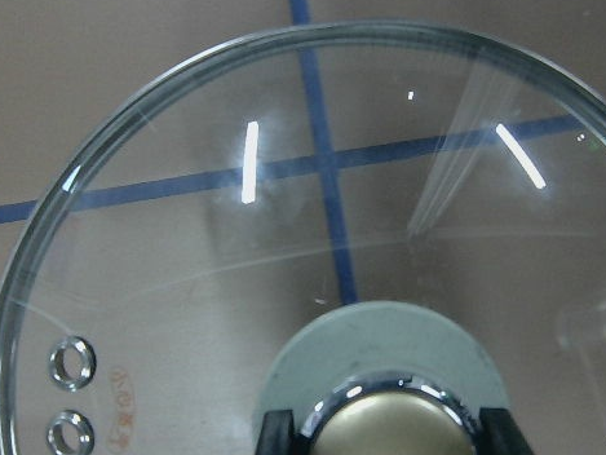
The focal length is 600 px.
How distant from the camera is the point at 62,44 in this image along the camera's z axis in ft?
1.167

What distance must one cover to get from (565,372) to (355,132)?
7.23 inches

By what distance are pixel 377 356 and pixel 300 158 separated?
19.3cm

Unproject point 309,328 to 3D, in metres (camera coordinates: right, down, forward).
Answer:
(0.002, 0.028, 0.166)

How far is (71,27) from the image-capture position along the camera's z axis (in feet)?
1.160

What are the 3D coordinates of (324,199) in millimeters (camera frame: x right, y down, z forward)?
(13, -16, 341)

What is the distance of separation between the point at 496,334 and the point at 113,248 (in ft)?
0.723

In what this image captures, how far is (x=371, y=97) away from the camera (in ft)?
1.042

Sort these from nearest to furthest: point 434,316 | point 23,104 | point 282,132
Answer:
point 434,316
point 282,132
point 23,104

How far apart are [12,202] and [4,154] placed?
0.028m

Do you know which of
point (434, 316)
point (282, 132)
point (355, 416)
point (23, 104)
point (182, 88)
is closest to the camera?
point (355, 416)

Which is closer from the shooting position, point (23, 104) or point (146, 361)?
point (146, 361)

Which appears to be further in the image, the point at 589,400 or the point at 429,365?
the point at 589,400

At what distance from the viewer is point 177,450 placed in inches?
12.75

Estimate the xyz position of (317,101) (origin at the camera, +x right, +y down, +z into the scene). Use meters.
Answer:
(0.008, -0.067, 0.320)

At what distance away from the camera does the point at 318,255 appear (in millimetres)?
346

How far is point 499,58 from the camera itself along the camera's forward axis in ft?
0.646

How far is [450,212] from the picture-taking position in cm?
33.3

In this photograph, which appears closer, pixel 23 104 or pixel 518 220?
pixel 518 220

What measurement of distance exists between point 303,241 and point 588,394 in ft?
0.615

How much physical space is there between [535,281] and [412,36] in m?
0.190

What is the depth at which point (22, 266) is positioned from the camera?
0.195m

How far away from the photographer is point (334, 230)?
0.344 metres
